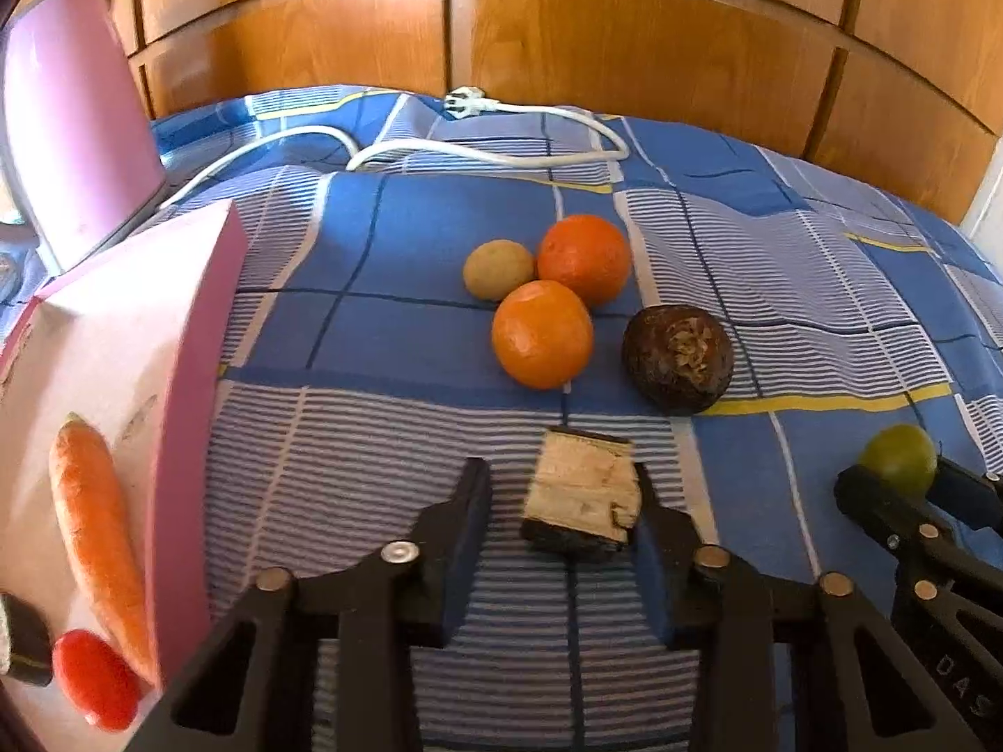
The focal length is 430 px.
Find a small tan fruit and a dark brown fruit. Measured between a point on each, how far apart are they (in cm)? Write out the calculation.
Small tan fruit: pixel (499, 269), depth ≈ 16.1 cm
Dark brown fruit: pixel (678, 358), depth ≈ 13.4 cm
Gap across the image ≈ 7.0 cm
Depth gap = 16.1 - 13.4 = 2.7 cm
Total distance = √(gap across the image² + depth gap²) = √(7.0² + 2.7²) = 7.5 cm
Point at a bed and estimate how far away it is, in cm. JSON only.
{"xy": [391, 266], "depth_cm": 18.0}
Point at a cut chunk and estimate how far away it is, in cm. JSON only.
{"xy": [582, 496], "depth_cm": 9.9}
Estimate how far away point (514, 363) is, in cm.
13.4
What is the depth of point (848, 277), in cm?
21.0
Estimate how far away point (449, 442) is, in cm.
12.7
